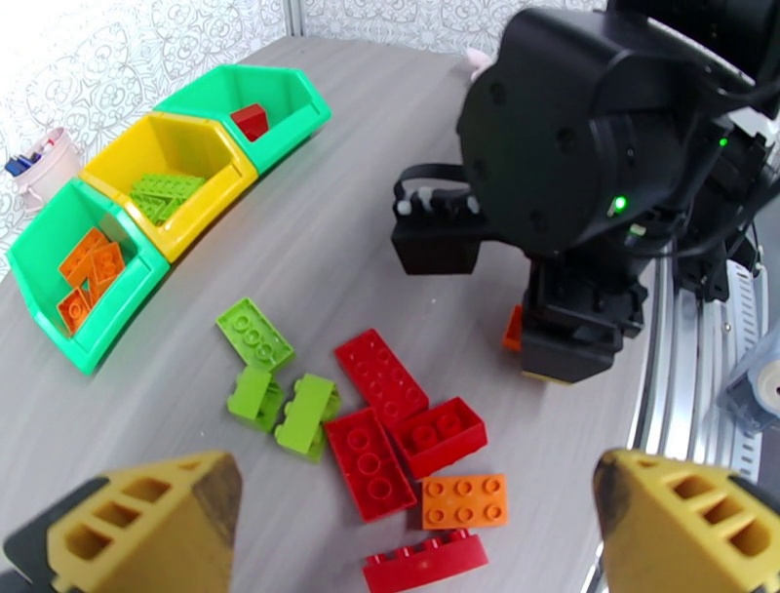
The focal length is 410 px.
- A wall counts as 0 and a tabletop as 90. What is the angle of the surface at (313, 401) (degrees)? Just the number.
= 89
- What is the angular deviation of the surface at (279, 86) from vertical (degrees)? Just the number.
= 2
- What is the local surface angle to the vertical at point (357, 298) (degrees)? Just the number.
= 90
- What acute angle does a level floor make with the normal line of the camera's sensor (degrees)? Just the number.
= 55
